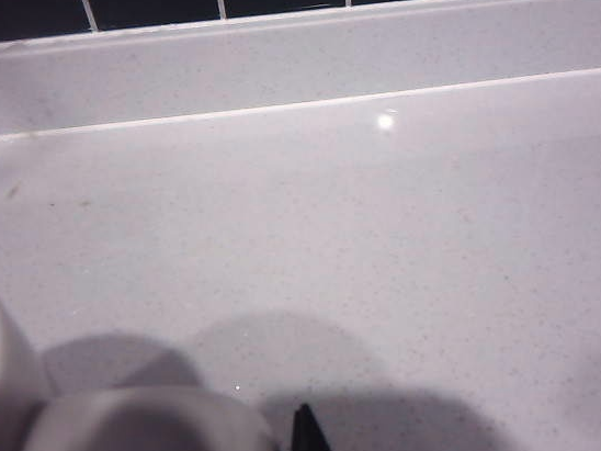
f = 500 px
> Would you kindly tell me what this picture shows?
It shows a mostly bare, pale speckled surface with dark tiles behind it, a bright reflection, and shadows and part of a pale rounded object near the bottom.
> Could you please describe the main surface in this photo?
It is a pale, speckled, countertop-like surface with a raised edge along the back.
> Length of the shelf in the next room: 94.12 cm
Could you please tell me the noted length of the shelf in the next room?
94.12 cm
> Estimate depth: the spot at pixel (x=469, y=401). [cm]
16.2 centimetres
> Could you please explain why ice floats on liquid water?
Ice floats because water expands as it freezes, making ice less dense than liquid water.
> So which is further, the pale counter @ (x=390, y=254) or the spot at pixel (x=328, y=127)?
the spot at pixel (x=328, y=127)
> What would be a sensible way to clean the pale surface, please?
Wipe it gently with a soft, damp cloth.
